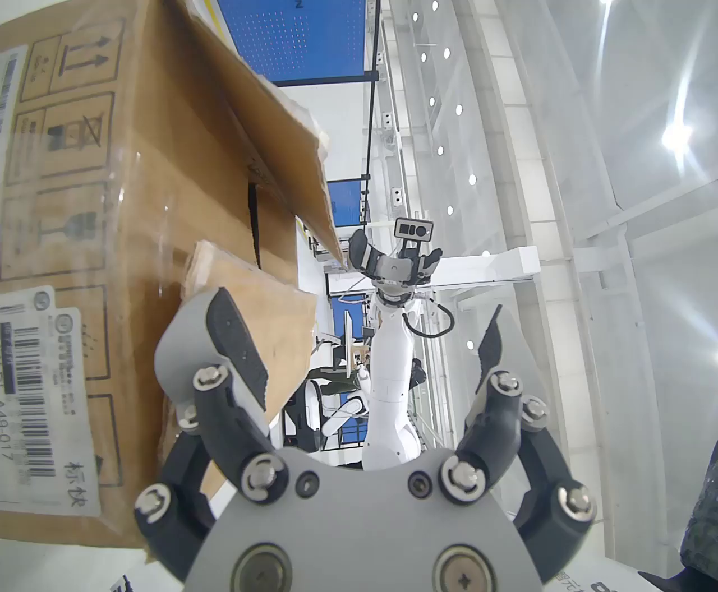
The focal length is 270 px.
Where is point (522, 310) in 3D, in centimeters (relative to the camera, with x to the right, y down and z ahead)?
(457.7, 43.1, 784.8)

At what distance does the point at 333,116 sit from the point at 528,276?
6.69m

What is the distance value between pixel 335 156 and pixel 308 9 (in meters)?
1.43

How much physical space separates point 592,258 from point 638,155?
2496 millimetres

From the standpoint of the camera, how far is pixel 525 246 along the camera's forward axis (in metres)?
6.71

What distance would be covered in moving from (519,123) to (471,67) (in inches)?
103.75

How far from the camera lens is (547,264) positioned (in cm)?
686.9

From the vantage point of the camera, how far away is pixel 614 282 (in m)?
6.09

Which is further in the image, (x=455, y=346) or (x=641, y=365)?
(x=455, y=346)

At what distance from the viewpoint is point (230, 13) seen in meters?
1.57

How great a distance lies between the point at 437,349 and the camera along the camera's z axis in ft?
30.15

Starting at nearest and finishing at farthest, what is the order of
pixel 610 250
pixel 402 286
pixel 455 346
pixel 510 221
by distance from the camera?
pixel 402 286, pixel 610 250, pixel 510 221, pixel 455 346

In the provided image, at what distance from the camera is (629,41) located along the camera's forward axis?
15.360 feet

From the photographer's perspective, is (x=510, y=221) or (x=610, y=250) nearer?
(x=610, y=250)

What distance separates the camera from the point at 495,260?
7.24 meters

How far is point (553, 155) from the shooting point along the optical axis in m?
6.99

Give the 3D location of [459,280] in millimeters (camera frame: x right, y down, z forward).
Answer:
(2452, -406, 7157)

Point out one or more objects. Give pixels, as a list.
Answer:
- box (112,197)
